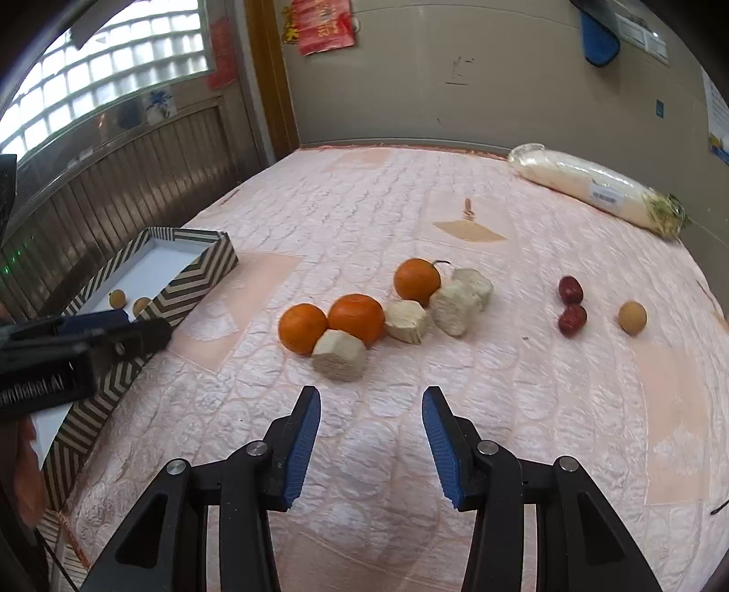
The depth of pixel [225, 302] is 22 cm.
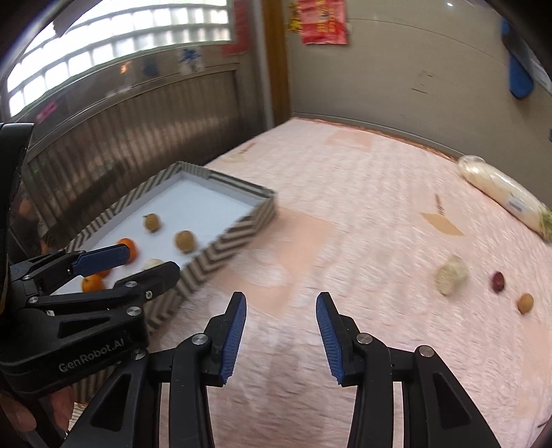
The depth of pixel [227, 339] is 8 cm.
